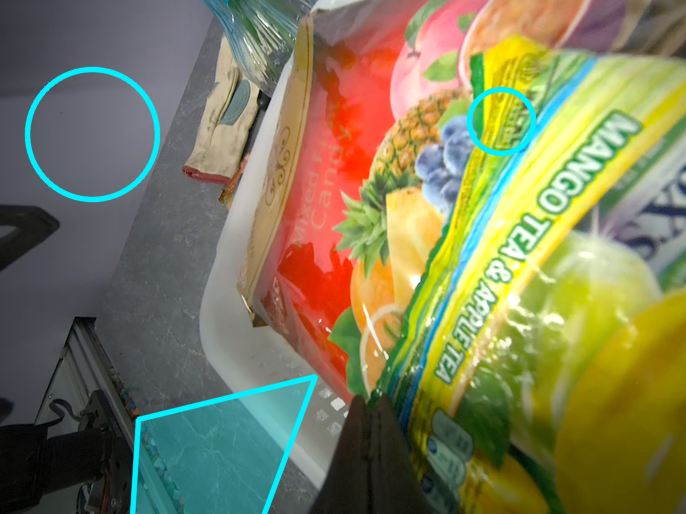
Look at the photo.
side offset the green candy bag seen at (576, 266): 1.7 inches right
